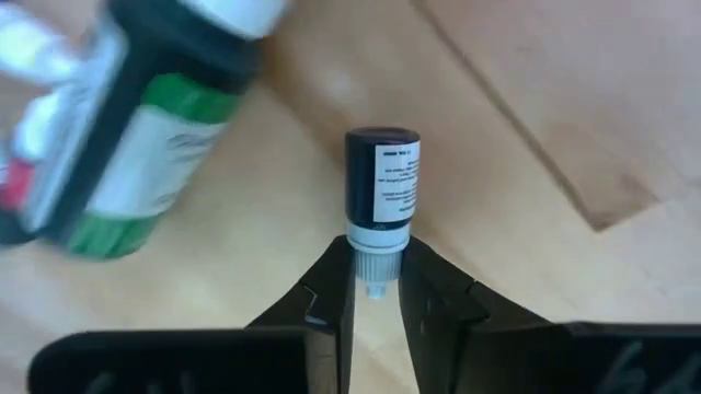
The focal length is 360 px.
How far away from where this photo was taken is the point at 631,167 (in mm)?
93

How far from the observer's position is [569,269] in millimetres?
108

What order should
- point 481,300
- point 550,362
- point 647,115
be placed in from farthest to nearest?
point 647,115
point 481,300
point 550,362

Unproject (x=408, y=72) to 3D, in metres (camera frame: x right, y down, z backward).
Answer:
(0.016, -0.033, -0.095)

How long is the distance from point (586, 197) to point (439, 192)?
4.0cm

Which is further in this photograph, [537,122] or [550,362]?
[537,122]

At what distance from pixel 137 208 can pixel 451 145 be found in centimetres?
8.8

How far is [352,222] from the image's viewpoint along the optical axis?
3.64 inches

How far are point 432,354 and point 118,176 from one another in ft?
0.282

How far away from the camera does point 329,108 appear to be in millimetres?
104

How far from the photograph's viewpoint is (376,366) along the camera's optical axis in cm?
14.1

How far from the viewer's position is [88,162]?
0.291ft

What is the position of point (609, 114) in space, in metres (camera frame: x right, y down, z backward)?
(0.065, -0.021, -0.089)

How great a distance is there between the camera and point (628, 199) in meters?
0.096

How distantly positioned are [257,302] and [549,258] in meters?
0.105

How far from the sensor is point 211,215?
0.422 ft

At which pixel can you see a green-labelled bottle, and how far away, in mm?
[130, 130], 83 mm

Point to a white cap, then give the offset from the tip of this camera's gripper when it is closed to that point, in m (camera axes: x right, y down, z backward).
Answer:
[378, 265], offset (-0.003, 0.000, 0.015)

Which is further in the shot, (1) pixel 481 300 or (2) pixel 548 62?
(2) pixel 548 62
